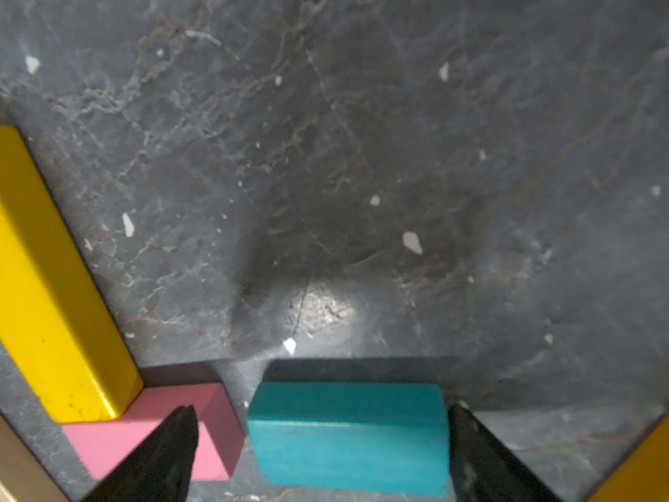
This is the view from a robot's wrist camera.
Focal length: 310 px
range to the spot at column 408, row 69: 2.7 inches.
measured distance the spot at column 408, row 69 to the spot at column 630, row 205: 2.3 inches.
the spot at column 457, row 343-the spot at column 530, row 11 closer to camera: The spot at column 530, row 11.
